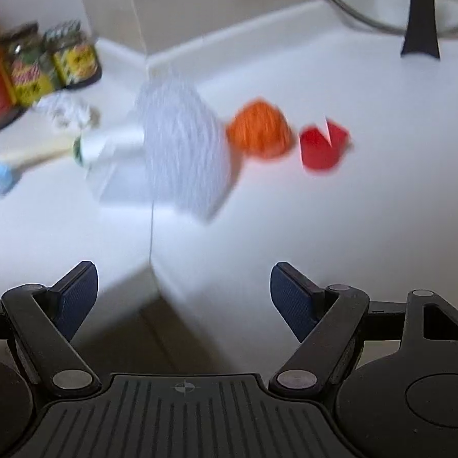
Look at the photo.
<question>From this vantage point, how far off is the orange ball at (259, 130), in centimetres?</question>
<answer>30.5</answer>
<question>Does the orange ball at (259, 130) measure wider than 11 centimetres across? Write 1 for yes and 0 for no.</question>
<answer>0</answer>
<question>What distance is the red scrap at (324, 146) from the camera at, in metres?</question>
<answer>0.293</answer>
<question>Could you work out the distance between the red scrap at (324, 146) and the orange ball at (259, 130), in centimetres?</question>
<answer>5.4</answer>
